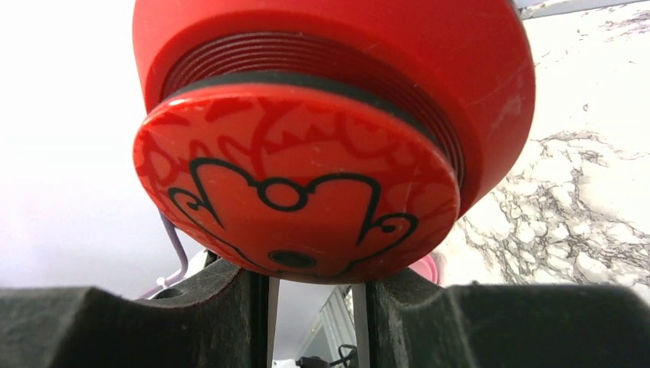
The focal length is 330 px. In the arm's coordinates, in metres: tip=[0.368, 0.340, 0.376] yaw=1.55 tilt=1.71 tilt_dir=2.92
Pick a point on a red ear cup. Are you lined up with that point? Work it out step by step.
Red ear cup: pixel (299, 176)
Where the gripper would land if lowered straight down: below the image
Gap right in the image ≈ 0.056 m
Gap up in the image ≈ -0.058 m, ignoring height (the point only appears above the landing spot because of the viewpoint)
Image right, in the arm's axes = (cos(yaw), sin(yaw)) = (cos(1.55), sin(1.55)) = (0.021, 1.000)
Image up, in the arm's axes = (-sin(yaw), cos(yaw)) = (-1.000, 0.021)
Move = gap right × image right + gap up × image up = 0.056 × (0.021, 1.000) + (-0.058) × (-1.000, 0.021) = (0.059, 0.055) m
Target = tip + move = (0.368, 0.340) + (0.059, 0.055) = (0.427, 0.395) m
Length of the move = √(0.059² + 0.055²) = 0.081 m
Lined up (within 0.02 m)? 0.081 ≥ 0.02, so no
